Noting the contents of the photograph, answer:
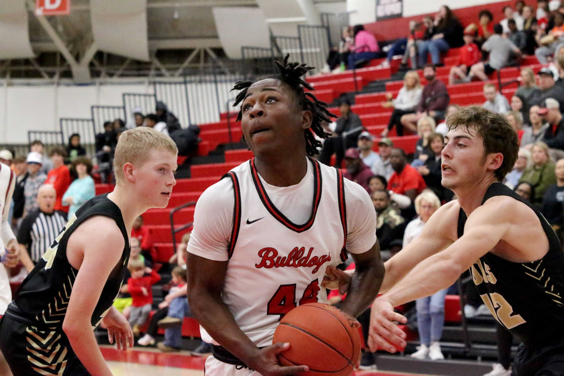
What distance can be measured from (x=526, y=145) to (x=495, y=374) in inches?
125

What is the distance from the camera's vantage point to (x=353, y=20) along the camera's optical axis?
15.8 metres

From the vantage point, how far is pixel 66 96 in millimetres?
19625

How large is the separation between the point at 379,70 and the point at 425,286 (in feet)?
37.4

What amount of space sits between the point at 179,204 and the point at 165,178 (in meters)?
8.95

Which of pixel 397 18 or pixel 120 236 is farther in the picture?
pixel 397 18

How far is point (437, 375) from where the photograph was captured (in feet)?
20.9

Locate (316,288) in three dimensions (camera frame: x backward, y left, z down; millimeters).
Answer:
(-2861, -146, 427)

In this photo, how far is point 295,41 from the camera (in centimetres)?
1599

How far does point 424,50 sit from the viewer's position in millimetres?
13156

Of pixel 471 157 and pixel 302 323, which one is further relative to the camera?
pixel 471 157

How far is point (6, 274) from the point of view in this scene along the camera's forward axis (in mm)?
4520

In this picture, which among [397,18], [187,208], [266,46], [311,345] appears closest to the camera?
[311,345]

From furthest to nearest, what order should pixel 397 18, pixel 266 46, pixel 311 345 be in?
pixel 266 46, pixel 397 18, pixel 311 345

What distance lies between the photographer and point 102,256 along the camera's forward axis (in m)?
2.73

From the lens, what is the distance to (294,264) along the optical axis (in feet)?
8.93

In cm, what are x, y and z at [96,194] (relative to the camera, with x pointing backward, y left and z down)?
(-1292, 355, 12)

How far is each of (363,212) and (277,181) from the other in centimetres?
40

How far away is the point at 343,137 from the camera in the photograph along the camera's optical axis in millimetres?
10109

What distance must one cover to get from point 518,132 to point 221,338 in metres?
6.78

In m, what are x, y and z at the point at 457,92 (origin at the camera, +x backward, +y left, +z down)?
(-11.38, -2.97, -1.62)

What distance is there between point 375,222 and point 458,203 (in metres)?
0.61

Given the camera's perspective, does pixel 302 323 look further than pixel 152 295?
No
